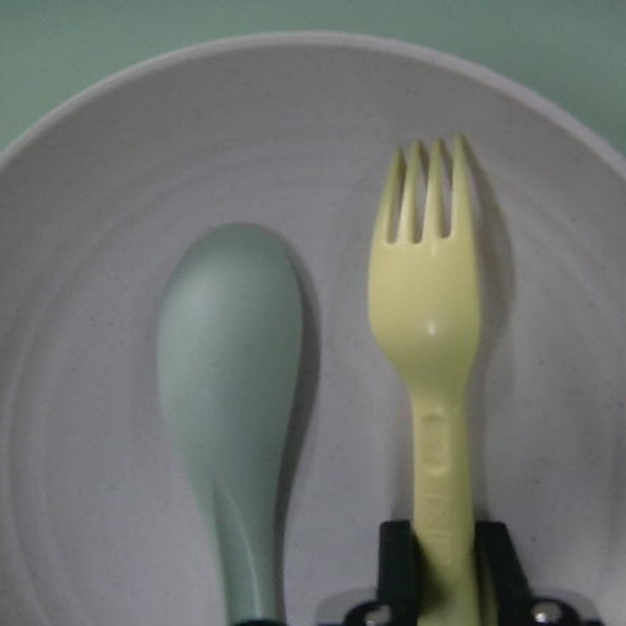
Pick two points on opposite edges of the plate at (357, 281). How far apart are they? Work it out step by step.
Actual size ≈ 12.5 cm
Endpoints: (349, 35), (367, 586)
Size in the image = √((367 − 349)² + (586 − 35)²) = 551 px
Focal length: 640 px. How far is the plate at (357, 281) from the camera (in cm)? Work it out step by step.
Distance from the camera = focal length × actual size ÷ size in the image = 640 × 12.5 ÷ 551 = 14.5 cm
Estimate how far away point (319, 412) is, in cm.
15.5
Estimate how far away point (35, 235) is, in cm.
14.4
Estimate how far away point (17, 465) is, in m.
0.156
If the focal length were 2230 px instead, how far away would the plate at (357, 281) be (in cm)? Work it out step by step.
Distance from the camera = focal length × actual size ÷ size in the image = 2230 × 12.5 ÷ 551 = 50.6 cm
